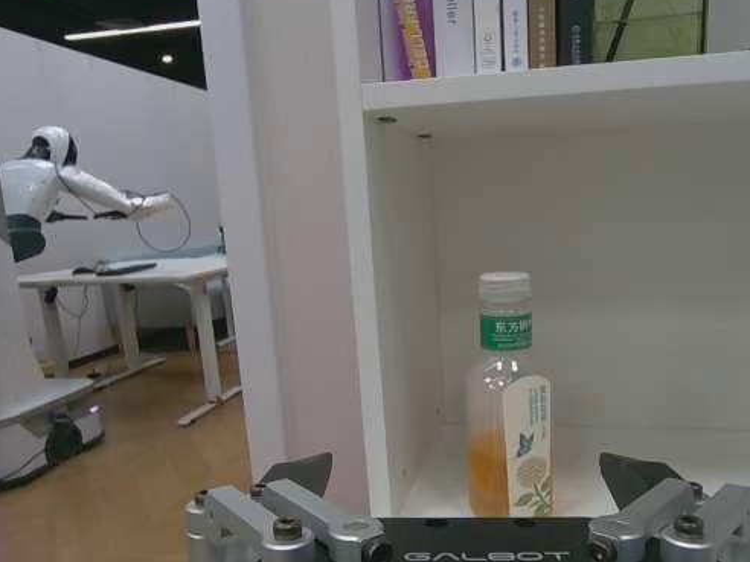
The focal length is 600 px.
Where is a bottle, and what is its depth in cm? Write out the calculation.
Pixel: (511, 471)
Edges: (466, 395), (550, 393)
Span in pixels = √((550 - 466)² + (395 - 393)²) = 84 px
Actual span ≈ 6.5 cm
Depth = focal length · actual span / span in pixels = 600 · 6.5 / 84 = 46.4 cm
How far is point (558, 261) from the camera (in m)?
0.653
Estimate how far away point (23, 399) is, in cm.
232.5
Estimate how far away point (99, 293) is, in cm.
418.1
